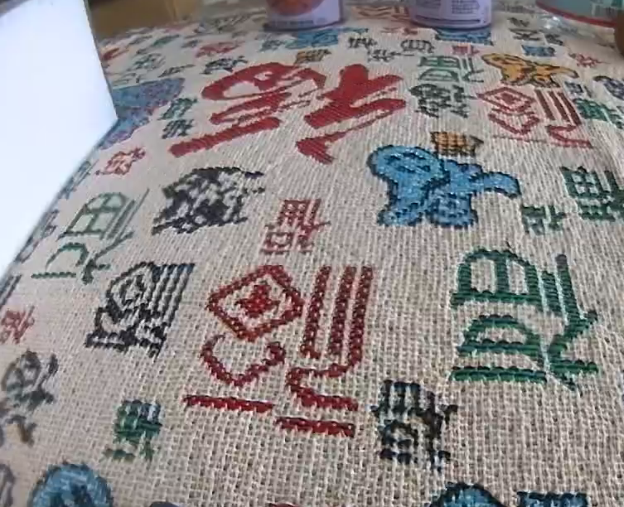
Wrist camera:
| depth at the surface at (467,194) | 18.6 centimeters |
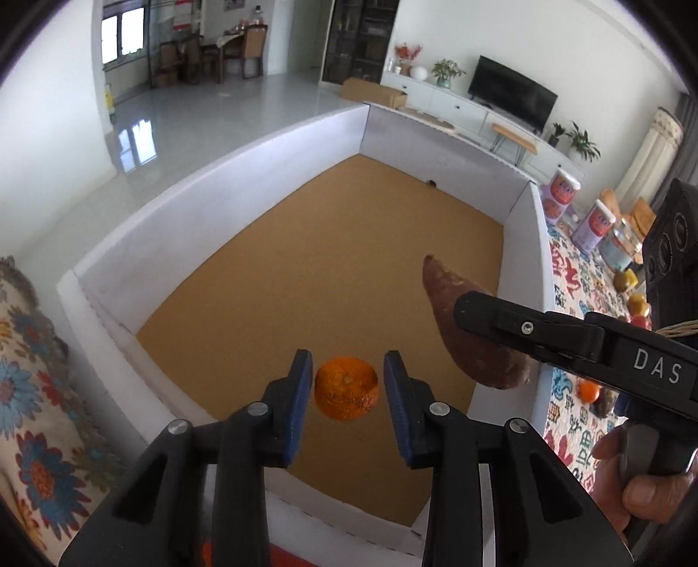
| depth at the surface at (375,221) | 31.8 centimeters |
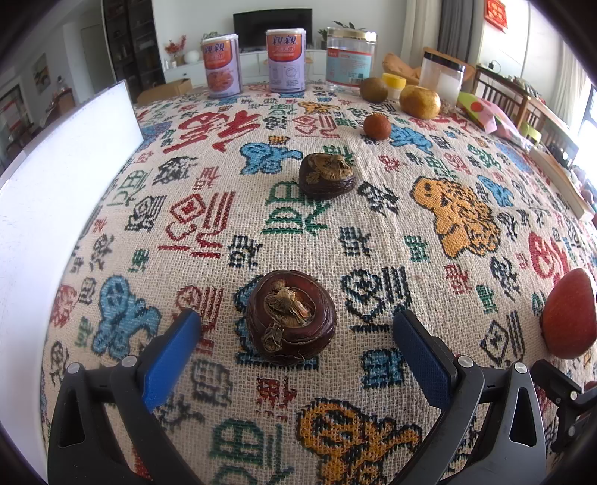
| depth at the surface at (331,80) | 31.9 centimeters |
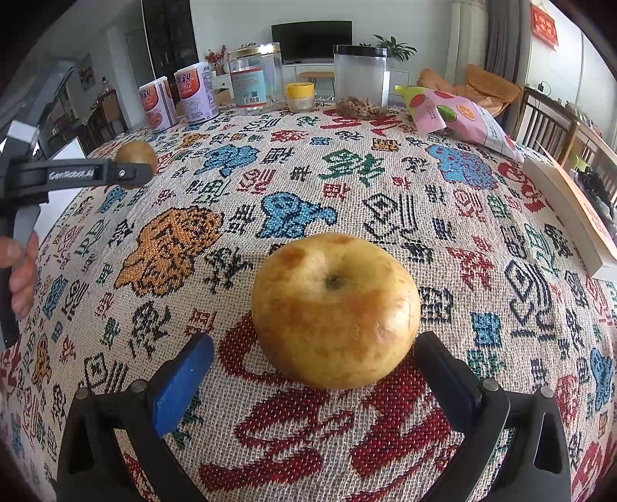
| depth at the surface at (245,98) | 30.1 centimeters |
